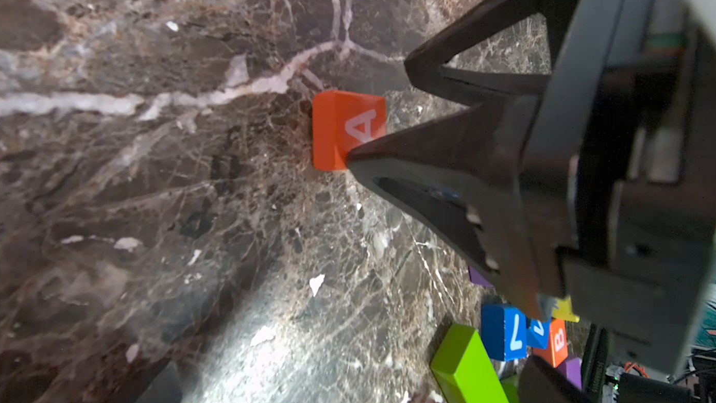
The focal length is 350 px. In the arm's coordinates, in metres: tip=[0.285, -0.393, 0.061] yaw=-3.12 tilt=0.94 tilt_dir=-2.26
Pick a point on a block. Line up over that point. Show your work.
Block: at (347, 115)
Spot straight below the gripper: (271, 344)
Error right in the image ≈ 0.019 m
Error up in the image ≈ 0.081 m
Image right, in the arm's axes = (cos(yaw), sin(yaw)) = (cos(-3.12), sin(-3.12)) = (-1.000, -0.022)
Image up, in the arm's axes = (-sin(yaw), cos(yaw)) = (0.022, -1.000)
Move = error right × image right + error up × image up = 0.019 × (-1.000, -0.022) + 0.081 × (0.022, -1.000) = (-0.017, -0.081) m
New position = tip + move = (0.285, -0.393) + (-0.017, -0.081) = (0.268, -0.474) m
Length of the move = √((-0.017)² + (-0.081)²) = 0.083 m
Lined up before the move (within 0.02 m)? 0.083 ≥ 0.02, so no
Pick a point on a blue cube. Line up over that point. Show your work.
Blue cube: at (533, 338)
Spot straight below the gripper: (271, 344)
Error right in the image ≈ 0.192 m
Error up in the image ≈ -0.025 m
Image right, in the arm's axes = (cos(yaw), sin(yaw)) = (cos(-3.12), sin(-3.12)) = (-1.000, -0.022)
Image up, in the arm's axes = (-sin(yaw), cos(yaw)) = (0.022, -1.000)
Move = error right × image right + error up × image up = 0.192 × (-1.000, -0.022) + (-0.025) × (0.022, -1.000) = (-0.193, 0.021) m
New position = tip + move = (0.285, -0.393) + (-0.193, 0.021) = (0.092, -0.372) m
Length of the move = √((-0.193)² + 0.021²) = 0.194 m
Lined up before the move (within 0.02 m)? 0.194 ≥ 0.02, so no
